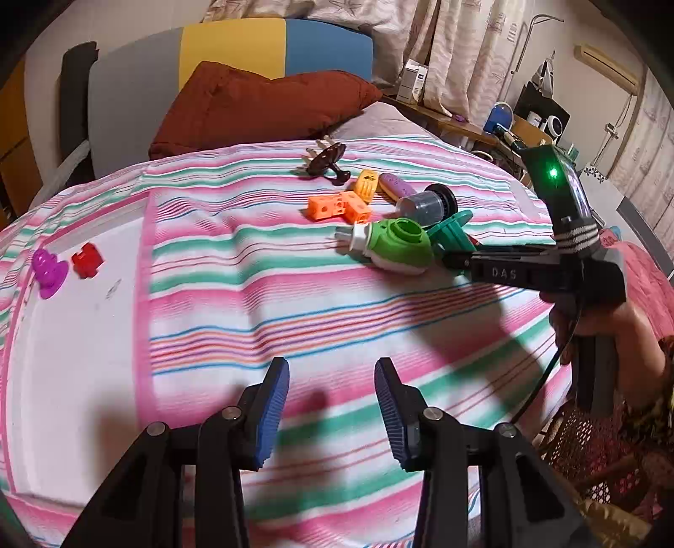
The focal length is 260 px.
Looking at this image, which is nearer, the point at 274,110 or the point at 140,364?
the point at 140,364

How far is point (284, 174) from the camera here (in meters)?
0.329

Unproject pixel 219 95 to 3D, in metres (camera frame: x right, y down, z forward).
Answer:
(-0.234, -0.416, 0.384)

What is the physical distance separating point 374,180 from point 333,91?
382mm

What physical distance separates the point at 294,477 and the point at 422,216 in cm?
27.6

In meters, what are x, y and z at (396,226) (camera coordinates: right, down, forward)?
(0.058, -0.060, 0.220)

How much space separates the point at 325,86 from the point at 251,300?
0.561 meters

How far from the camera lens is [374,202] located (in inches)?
12.78

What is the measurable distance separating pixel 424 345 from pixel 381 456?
0.306 feet

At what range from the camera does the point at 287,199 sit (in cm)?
28.7

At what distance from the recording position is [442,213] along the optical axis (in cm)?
28.2

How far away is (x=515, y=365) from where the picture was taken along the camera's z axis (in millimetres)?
195

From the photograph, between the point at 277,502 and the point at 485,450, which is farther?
the point at 277,502

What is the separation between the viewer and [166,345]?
15.8cm

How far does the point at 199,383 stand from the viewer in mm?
145

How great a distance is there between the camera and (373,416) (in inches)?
5.97

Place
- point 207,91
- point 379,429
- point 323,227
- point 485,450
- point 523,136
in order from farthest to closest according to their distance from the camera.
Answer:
point 523,136 > point 207,91 > point 323,227 > point 379,429 > point 485,450

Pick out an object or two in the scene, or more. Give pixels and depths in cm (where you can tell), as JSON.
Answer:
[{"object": "white tray", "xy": [76, 358]}, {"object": "cluttered side table", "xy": [485, 131]}, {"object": "rust cushion", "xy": [261, 106], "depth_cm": 41.8}]
